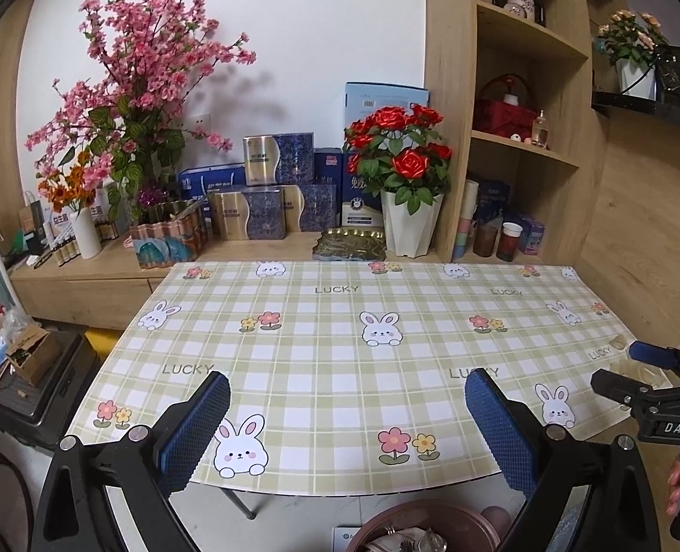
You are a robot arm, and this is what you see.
Q: How far does the camera sit from pixel [411, 42]? Use centimeters. Answer in JSON.
A: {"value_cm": 76.9}
Q: Estimate the distance from the camera to pixel [320, 240]. Use centimeters. Answer in JSON.
A: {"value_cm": 89.4}
Q: which of pixel [232, 481] and pixel [158, 381] does the camera see from farther away
Answer in JSON.
A: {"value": "pixel [158, 381]"}
Q: Compute the depth of pixel [268, 133] in camera coordinates. Use centimeters. Answer in JSON.
A: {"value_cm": 93.6}
Q: Range to pixel [402, 210]? Use centimeters. Answer in JSON.
A: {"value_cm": 73.8}
